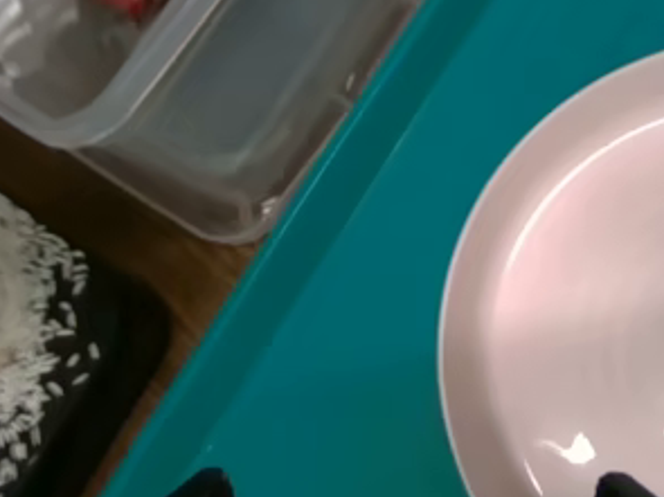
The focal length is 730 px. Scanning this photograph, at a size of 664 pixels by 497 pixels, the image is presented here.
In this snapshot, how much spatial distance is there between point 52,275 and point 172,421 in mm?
85

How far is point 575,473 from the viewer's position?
21.3 centimetres

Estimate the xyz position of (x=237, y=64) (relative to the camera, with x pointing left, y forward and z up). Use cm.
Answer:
(3.7, 29.4, 7.3)

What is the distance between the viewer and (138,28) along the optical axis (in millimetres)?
254

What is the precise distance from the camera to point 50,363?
29.0cm

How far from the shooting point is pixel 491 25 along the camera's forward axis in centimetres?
26.1

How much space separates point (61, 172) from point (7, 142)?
3.3cm

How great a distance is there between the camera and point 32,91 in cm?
25.5

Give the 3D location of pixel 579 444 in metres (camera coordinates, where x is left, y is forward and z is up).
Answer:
(-0.075, 0.215, -0.059)

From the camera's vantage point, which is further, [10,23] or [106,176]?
[106,176]

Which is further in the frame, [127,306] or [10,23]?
[127,306]

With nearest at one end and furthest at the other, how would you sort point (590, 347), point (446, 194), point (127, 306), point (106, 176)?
point (590, 347) < point (446, 194) < point (127, 306) < point (106, 176)

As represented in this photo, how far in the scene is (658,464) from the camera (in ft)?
0.67

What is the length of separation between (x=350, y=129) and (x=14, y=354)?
158 mm

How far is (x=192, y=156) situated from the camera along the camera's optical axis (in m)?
0.29

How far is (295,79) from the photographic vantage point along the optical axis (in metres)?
0.28

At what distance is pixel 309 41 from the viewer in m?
0.28

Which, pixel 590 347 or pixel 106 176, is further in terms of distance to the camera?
pixel 106 176

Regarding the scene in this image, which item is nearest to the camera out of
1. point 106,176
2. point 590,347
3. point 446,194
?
point 590,347

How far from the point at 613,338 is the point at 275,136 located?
0.461ft

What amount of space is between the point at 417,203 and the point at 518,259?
0.04 meters

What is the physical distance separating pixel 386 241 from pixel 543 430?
0.272 ft

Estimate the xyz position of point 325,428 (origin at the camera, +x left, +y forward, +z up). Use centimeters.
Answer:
(0.2, 24.8, -6.1)
